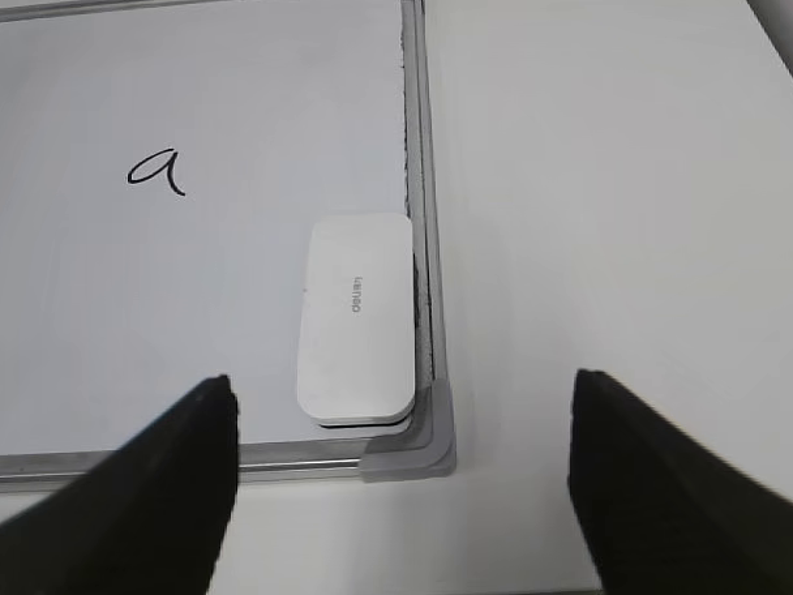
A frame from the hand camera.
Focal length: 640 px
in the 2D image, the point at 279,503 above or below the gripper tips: below
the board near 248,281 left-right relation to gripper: left
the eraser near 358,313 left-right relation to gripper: left
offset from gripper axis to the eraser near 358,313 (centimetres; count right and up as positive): [-2.0, -8.7]
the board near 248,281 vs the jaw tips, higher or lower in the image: higher
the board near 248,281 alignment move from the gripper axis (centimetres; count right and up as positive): [-9.0, -9.0]
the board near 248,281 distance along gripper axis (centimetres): 26.5
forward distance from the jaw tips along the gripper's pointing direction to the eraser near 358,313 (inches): 8.4
